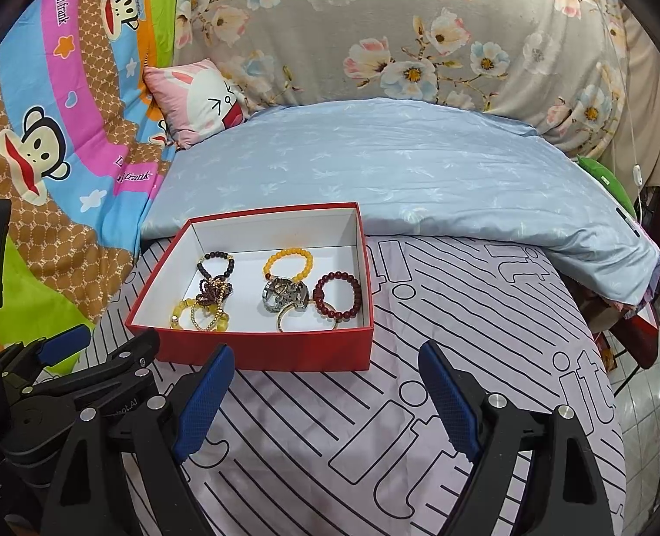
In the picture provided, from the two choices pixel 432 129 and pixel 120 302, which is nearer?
pixel 120 302

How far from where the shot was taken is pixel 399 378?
21.7 cm

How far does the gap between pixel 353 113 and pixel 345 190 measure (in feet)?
1.947

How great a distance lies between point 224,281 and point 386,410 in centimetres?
23.7

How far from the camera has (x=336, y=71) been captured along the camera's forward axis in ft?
2.707

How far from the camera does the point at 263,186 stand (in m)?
0.437

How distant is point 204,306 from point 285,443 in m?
0.183

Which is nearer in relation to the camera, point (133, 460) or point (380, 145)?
point (133, 460)

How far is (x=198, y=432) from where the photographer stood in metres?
0.067

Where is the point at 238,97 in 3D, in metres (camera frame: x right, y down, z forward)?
(-0.365, -0.690, 0.882)

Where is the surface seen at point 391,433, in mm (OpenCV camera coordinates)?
(50, 131, 181)

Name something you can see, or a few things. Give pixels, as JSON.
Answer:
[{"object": "floor", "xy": [643, 401]}]

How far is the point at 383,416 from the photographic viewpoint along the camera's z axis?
19.3cm

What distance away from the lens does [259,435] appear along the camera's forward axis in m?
0.186

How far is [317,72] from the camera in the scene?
2.739ft

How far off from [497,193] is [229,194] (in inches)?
18.49

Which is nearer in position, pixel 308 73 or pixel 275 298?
pixel 275 298

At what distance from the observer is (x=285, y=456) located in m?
0.173
